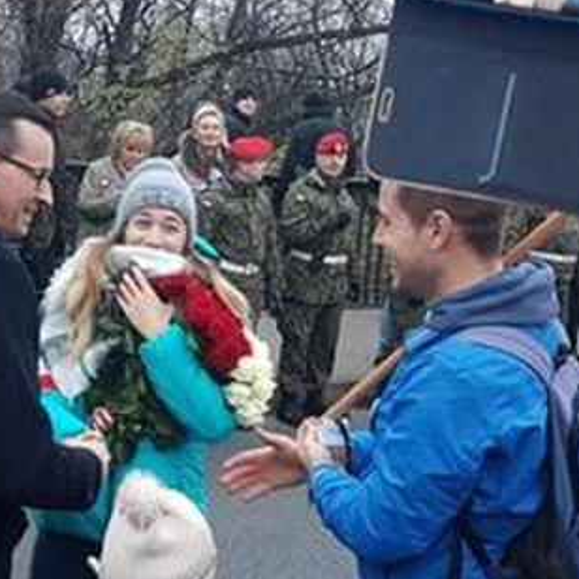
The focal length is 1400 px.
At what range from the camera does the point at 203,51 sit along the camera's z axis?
16.4 metres

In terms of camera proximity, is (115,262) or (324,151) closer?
(115,262)

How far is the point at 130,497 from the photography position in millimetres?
2907

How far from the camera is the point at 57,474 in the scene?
280 centimetres

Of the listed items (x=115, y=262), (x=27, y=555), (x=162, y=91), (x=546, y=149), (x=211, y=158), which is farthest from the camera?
(x=162, y=91)

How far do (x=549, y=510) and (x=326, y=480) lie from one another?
0.46m

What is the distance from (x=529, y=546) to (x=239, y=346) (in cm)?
119

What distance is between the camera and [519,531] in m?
2.64

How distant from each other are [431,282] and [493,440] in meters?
0.38

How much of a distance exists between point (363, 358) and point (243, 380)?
25.4 ft

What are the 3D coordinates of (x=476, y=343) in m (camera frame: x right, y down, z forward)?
(0.35, 0.10, 2.64)

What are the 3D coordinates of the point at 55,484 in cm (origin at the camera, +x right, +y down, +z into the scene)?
(-47, 39, 279)

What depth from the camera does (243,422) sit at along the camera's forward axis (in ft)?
11.6

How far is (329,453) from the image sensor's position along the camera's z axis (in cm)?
299

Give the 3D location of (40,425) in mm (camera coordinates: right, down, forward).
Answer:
(-494, 271, 2774)

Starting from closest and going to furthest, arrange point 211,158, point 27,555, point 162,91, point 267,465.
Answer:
point 267,465
point 27,555
point 211,158
point 162,91

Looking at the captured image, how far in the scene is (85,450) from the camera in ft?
9.96

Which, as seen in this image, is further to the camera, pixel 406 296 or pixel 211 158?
pixel 211 158

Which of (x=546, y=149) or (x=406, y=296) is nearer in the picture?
(x=546, y=149)

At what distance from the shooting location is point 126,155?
27.5 ft

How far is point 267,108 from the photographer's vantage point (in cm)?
2562

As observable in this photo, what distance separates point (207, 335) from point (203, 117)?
5234 mm

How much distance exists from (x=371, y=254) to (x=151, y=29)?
435 cm
